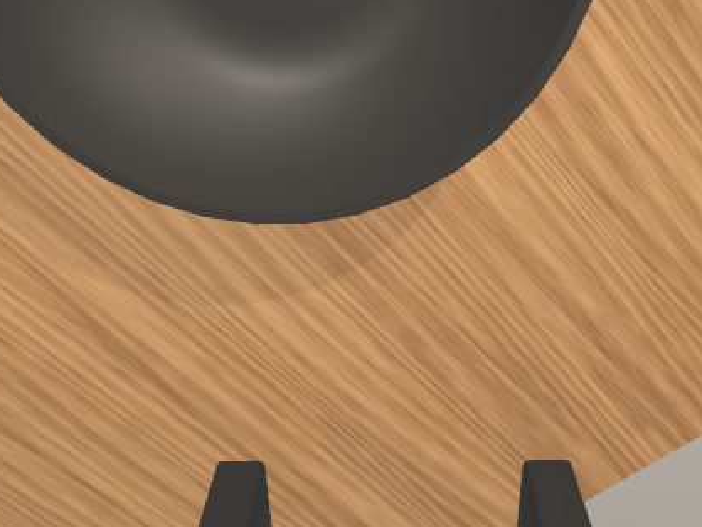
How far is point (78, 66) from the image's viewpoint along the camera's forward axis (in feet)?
0.563

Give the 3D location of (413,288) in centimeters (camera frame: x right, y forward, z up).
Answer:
(2.1, 22.5, -0.8)

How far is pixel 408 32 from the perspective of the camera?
0.578ft

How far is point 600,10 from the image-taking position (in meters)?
0.178

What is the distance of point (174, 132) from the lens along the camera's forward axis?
179 millimetres

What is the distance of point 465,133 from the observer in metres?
0.164

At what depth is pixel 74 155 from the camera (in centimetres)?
16.8

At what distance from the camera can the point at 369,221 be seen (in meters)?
0.213

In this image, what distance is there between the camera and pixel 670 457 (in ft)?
0.845

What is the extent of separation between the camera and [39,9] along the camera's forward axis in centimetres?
16.6

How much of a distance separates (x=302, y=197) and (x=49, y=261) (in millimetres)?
100

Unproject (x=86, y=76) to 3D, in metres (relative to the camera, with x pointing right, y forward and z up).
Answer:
(-0.067, 0.172, 0.048)

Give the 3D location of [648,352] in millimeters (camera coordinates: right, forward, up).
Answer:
(103, 233, -31)

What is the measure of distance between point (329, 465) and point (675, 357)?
0.435 feet
